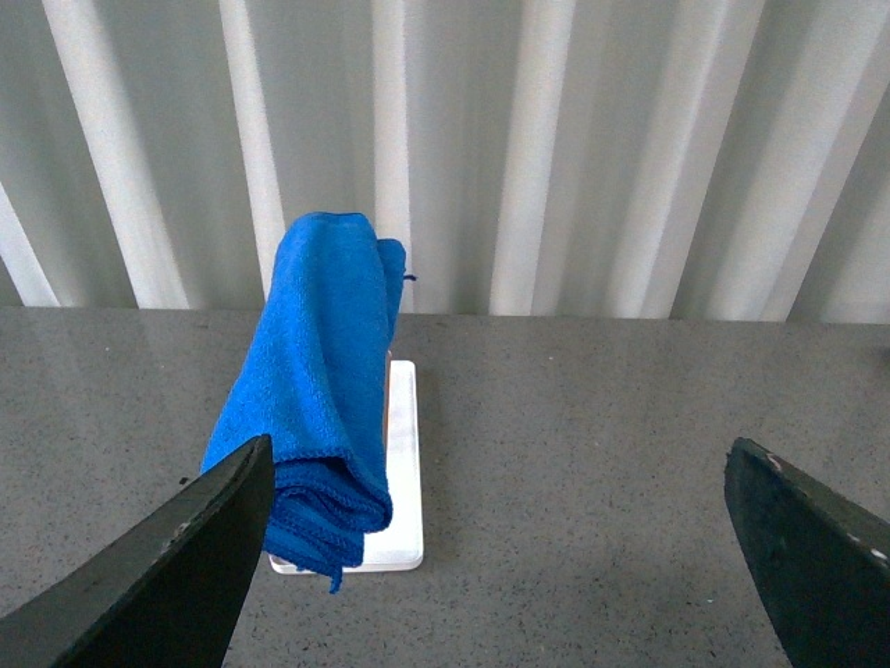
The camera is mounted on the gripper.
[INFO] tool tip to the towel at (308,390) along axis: 14.7 centimetres.
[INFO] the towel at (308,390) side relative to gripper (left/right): Left.
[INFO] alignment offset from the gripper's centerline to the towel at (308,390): Left: 7.6 centimetres and down: 8.8 centimetres.
